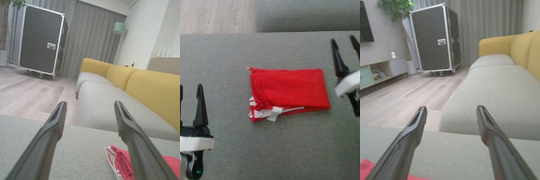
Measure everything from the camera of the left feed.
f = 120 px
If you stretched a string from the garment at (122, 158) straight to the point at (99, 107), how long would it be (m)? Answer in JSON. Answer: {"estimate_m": 0.48}
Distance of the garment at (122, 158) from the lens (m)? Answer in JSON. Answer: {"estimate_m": 0.26}
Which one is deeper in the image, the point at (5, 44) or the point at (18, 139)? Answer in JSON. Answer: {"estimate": "point at (5, 44)"}
